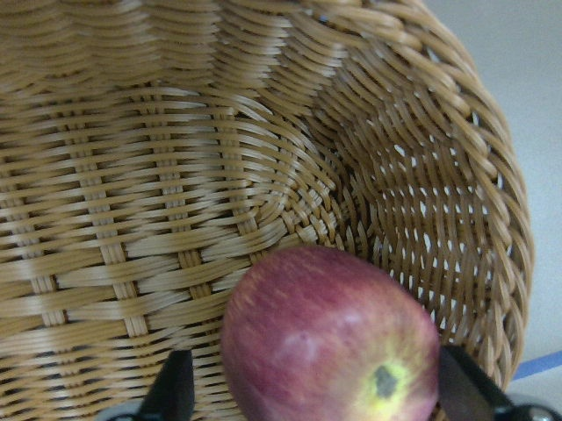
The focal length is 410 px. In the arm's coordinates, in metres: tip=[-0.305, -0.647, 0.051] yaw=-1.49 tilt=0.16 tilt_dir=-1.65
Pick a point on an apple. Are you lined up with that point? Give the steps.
Apple: pixel (327, 341)
Going straight down, the gripper lands at: (312, 357)
Error right in the picture ≈ 0.002 m
Error up in the picture ≈ 0.013 m
Picture right, in the arm's axes = (cos(yaw), sin(yaw)) = (cos(-1.49), sin(-1.49)) = (0.081, -0.997)
Picture up, in the arm's axes = (-sin(yaw), cos(yaw)) = (0.997, 0.081)
Move = error right × picture right + error up × picture up = 0.002 × (0.081, -0.997) + 0.013 × (0.997, 0.081) = (0.013, -0.001) m
Goal = tip + move = (-0.305, -0.647) + (0.013, -0.001) = (-0.292, -0.648) m
Distance to move = √(0.013² + (-0.001)²) = 0.013 m
Lined up (within 0.02 m)? 0.013 < 0.02, so yes
